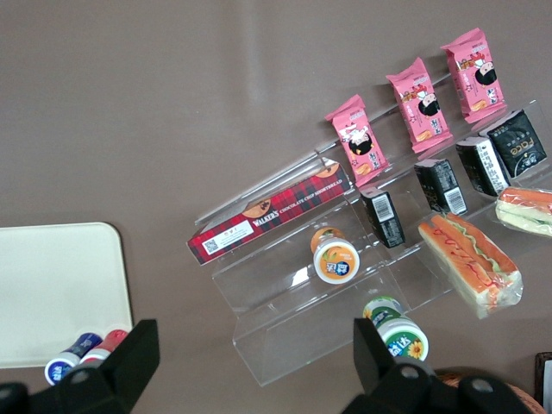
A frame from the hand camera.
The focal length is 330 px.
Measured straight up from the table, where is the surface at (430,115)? 64 millimetres
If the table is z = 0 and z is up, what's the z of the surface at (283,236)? 18 millimetres
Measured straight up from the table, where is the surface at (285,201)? 110 millimetres
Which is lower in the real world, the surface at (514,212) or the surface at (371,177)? the surface at (371,177)
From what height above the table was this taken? 561 millimetres
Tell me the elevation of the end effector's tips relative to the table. 417 millimetres
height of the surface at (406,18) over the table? 0 millimetres
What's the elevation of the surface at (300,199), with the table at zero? 110 millimetres
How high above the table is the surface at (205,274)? 0 millimetres
